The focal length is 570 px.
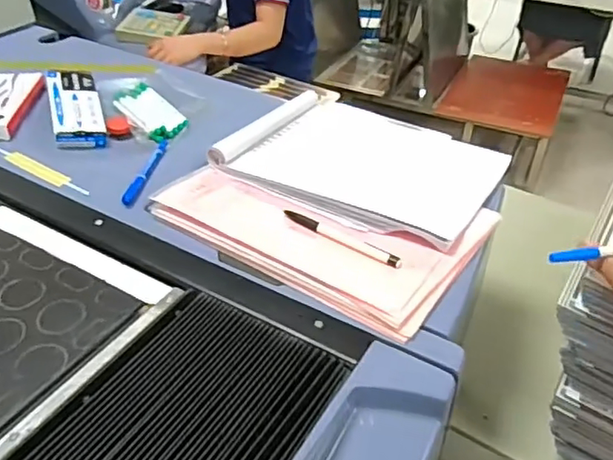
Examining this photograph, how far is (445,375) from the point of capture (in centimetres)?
47.0

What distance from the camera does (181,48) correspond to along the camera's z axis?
4.810 ft

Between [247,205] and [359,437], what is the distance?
277 mm

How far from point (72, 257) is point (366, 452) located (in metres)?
0.348

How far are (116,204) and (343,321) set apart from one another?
0.310m

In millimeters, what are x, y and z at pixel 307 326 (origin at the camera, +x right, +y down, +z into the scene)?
(1, 86, 509)

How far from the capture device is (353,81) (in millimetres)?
2759

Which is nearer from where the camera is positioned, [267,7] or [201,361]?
[201,361]

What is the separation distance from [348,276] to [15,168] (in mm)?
457

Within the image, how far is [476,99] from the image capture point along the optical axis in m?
2.394

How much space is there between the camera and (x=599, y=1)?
250.3 centimetres

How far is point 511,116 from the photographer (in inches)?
90.06

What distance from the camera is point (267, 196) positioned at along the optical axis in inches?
25.25

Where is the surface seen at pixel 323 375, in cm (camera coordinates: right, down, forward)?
(1.4, 11.9, 46.7)

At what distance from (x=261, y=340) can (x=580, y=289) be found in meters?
0.323

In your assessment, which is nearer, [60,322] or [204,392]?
[204,392]

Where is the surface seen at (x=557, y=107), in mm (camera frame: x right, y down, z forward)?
(1020, -499, 2318)

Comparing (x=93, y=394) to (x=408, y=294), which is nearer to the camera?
(x=93, y=394)

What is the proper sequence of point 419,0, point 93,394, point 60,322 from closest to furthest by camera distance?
point 93,394
point 60,322
point 419,0

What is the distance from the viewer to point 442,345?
491 mm

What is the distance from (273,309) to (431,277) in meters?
0.152

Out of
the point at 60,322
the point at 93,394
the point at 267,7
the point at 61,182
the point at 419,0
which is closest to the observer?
the point at 93,394

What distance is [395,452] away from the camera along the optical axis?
17.69 inches
